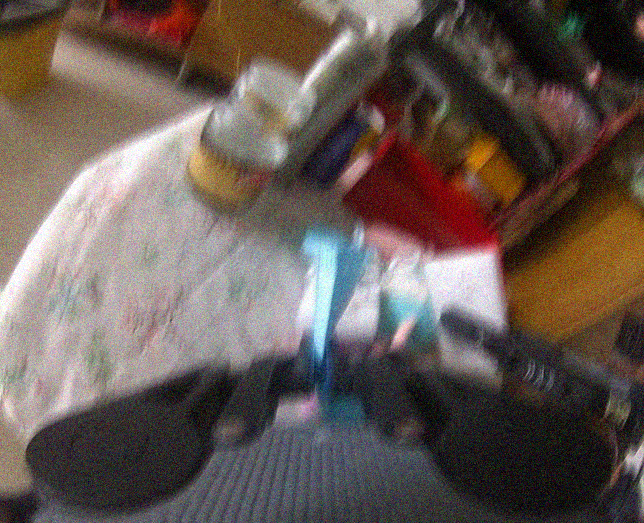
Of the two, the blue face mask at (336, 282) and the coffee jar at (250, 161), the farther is the coffee jar.
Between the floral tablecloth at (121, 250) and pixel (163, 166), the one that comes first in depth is the floral tablecloth at (121, 250).
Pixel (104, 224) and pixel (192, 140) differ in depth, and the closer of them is pixel (104, 224).
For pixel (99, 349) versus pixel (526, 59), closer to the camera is pixel (99, 349).
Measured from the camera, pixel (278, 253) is 28.1 cm away.
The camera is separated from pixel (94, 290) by 16.7 cm.
